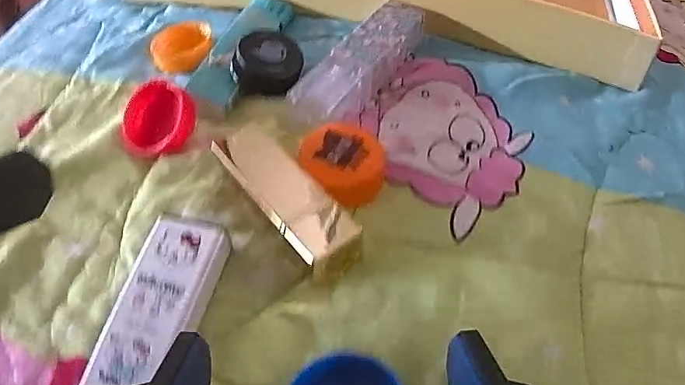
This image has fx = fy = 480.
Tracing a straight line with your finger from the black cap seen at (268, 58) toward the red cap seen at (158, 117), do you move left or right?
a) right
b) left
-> b)
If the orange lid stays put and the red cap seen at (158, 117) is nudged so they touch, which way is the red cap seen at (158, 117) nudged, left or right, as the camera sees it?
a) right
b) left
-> a)
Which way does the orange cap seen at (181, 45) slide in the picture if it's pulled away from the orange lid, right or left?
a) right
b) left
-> b)
